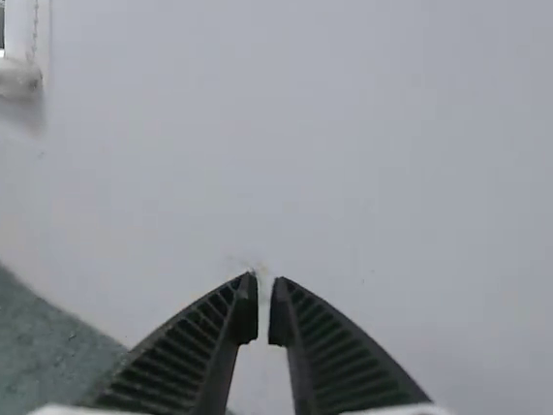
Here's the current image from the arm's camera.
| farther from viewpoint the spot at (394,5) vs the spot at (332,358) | the spot at (394,5) |
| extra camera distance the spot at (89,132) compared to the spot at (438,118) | 16.5 centimeters |
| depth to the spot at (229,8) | 33.9 centimeters |
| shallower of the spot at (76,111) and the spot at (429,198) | the spot at (429,198) |
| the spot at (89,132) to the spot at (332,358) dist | 43.1 centimeters |
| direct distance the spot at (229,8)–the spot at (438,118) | 18.1 centimeters |
